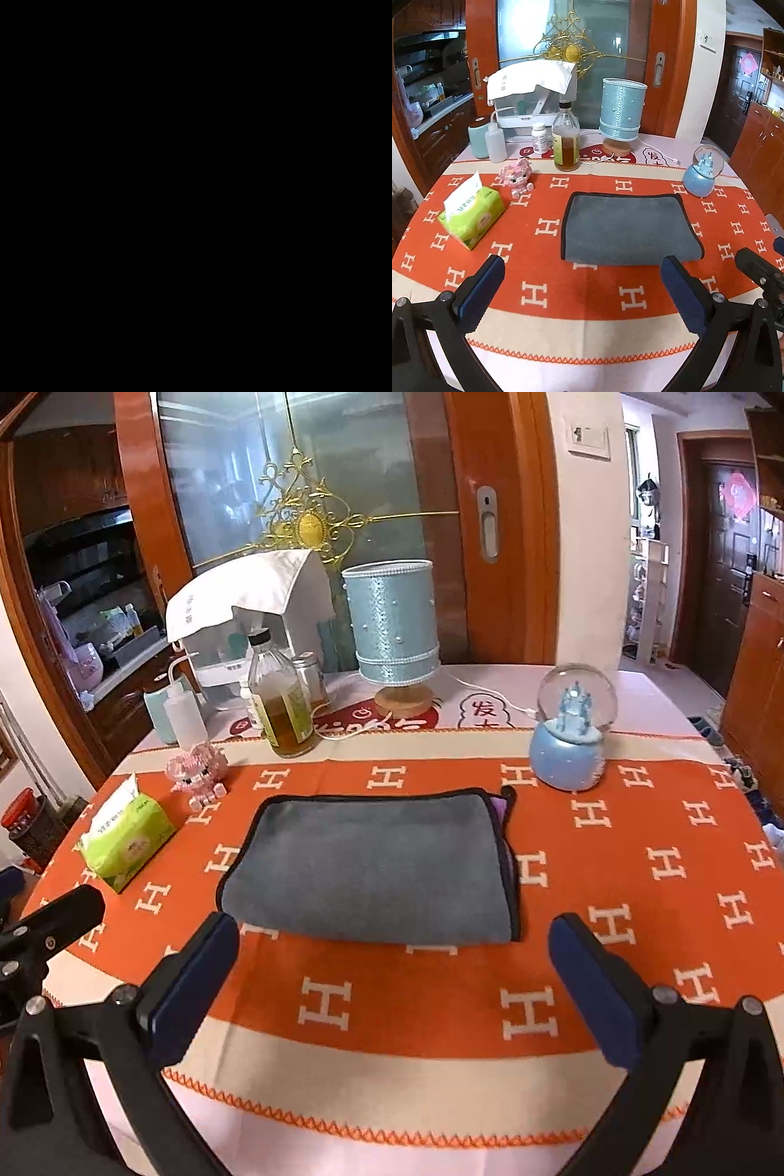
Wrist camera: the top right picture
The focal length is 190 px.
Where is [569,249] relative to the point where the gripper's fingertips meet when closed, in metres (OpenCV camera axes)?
(-0.028, 0.055, 0.192)

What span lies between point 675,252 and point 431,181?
1.617 metres

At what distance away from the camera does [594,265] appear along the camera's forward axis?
331 millimetres

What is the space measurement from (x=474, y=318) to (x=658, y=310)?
12.13 inches

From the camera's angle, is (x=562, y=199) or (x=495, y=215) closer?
(x=495, y=215)

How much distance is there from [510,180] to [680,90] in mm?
754

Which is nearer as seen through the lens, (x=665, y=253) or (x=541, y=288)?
(x=541, y=288)

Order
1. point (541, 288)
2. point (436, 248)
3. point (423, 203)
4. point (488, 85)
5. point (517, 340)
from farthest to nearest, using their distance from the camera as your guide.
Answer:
1. point (488, 85)
2. point (423, 203)
3. point (436, 248)
4. point (541, 288)
5. point (517, 340)

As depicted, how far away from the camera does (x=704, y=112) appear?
687mm

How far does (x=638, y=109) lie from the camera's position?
501 mm

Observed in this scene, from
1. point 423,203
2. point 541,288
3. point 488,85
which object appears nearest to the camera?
point 541,288

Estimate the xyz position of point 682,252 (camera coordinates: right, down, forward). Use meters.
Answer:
(0.196, 0.113, 0.335)

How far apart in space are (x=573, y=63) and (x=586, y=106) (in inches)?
8.58

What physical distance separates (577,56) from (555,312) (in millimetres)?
806

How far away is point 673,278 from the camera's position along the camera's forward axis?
9.2cm

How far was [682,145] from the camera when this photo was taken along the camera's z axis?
0.738 m

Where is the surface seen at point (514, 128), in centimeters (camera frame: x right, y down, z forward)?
(-27.9, -26.4, 64.2)

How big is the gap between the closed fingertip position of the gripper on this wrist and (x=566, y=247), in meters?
0.203

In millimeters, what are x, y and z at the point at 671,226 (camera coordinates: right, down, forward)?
(191, 68, 388)

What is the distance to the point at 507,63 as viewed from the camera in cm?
57.0

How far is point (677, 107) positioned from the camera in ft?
2.260

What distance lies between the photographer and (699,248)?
1.086 ft

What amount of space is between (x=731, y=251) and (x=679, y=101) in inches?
25.05

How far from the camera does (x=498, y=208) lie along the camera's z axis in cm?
38.4

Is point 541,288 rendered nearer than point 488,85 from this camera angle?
Yes

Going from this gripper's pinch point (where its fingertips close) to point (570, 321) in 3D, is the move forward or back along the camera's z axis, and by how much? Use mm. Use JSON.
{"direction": "forward", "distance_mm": 123}

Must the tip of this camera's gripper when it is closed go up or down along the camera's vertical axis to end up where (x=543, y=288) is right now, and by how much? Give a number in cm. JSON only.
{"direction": "down", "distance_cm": 12.2}
